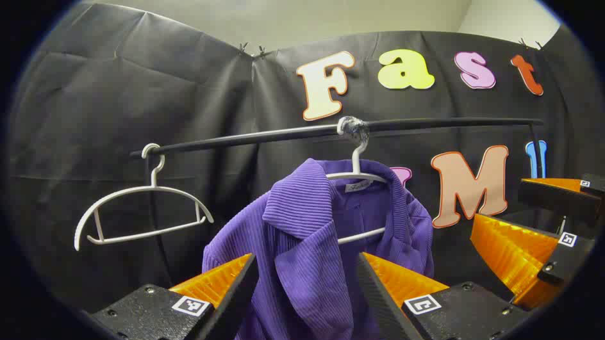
Operator: what is distance of the surface at (381,194) to the camera
Answer in centimeters.
Robot: Roughly 28 centimetres.
Operator: Of the surface at (280,70) and the surface at (162,209), which one is farther from the camera?
Robot: I'd go with the surface at (280,70).
Operator: Which is farther from the spot the photo was taken from, the surface at (393,289) or the surface at (232,77)?
Robot: The surface at (232,77) is deeper.
